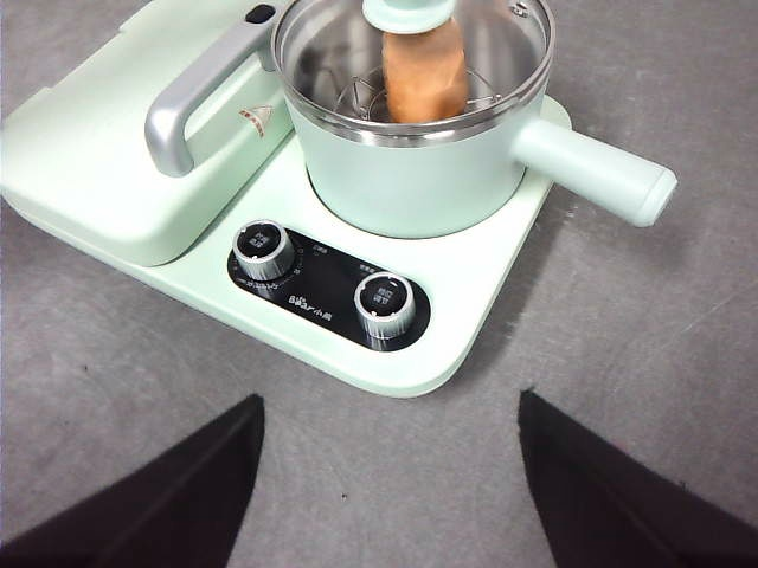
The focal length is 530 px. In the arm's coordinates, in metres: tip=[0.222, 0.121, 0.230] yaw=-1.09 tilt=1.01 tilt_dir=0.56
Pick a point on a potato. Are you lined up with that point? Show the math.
Potato: pixel (424, 72)
Where the gripper would land if lowered straight down: (436, 565)
Offset right in the image ≈ 0.011 m (measured parallel to the ground, though from here the point appears left of the landing spot)
Offset up in the image ≈ 0.221 m
Image right, in the arm's axes = (cos(yaw), sin(yaw)) = (cos(-1.09), sin(-1.09)) = (0.462, -0.887)
Image up, in the arm's axes = (-sin(yaw), cos(yaw)) = (0.887, 0.462)
Move = offset right * image right + offset up * image up = 0.011 * (0.462, -0.887) + 0.221 * (0.887, 0.462) = (0.201, 0.092) m
New position = tip + move = (0.222, 0.121) + (0.201, 0.092) = (0.423, 0.213) m
Distance to move = sqrt(0.201^2 + 0.092^2) = 0.221 m
Lined up (within 0.02 m)? 0.221 >= 0.02, so no
